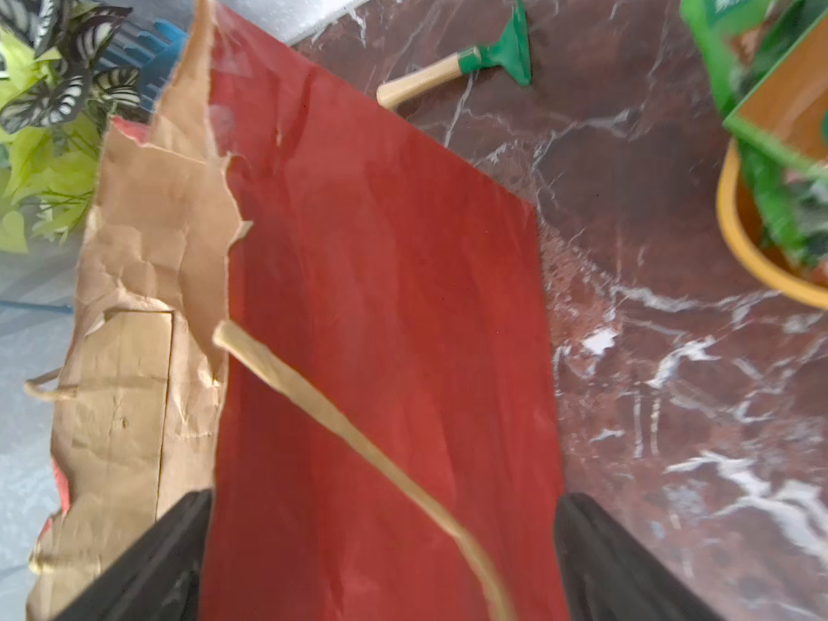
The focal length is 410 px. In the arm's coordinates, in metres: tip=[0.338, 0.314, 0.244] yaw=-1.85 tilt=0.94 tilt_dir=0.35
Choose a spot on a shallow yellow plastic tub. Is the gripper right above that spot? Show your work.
Shallow yellow plastic tub: pixel (740, 220)
Where the gripper would land: (604, 431)
Offset right in the picture: about 0.083 m
Offset up in the picture: about 0.100 m
Picture right, in the arm's axes = (cos(yaw), sin(yaw)) = (cos(-1.85), sin(-1.85)) = (-0.276, -0.961)
Picture up, in the arm's axes = (-sin(yaw), cos(yaw)) = (0.961, -0.276)
Move = offset right * picture right + offset up * picture up = 0.083 * (-0.276, -0.961) + 0.100 * (0.961, -0.276) = (0.073, -0.107) m
New position = tip + move = (0.338, 0.314) + (0.073, -0.107) = (0.411, 0.207) m
Distance to move = sqrt(0.073^2 + (-0.107)^2) = 0.130 m
Lined up (within 0.02 m)? 0.130 >= 0.02, so no
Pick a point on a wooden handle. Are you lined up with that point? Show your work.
Wooden handle: pixel (442, 70)
Where the gripper would land: (604, 431)
Offset right in the picture: about -0.097 m
Offset up in the picture: about 0.288 m
Picture right, in the arm's axes = (cos(yaw), sin(yaw)) = (cos(-1.85), sin(-1.85)) = (-0.276, -0.961)
Picture up, in the arm's axes = (-sin(yaw), cos(yaw)) = (0.961, -0.276)
Move = offset right * picture right + offset up * picture up = -0.097 * (-0.276, -0.961) + 0.288 * (0.961, -0.276) = (0.304, 0.014) m
New position = tip + move = (0.338, 0.314) + (0.304, 0.014) = (0.642, 0.328) m
Distance to move = sqrt(0.304^2 + 0.014^2) = 0.304 m
Lined up (within 0.02 m)? 0.304 >= 0.02, so no
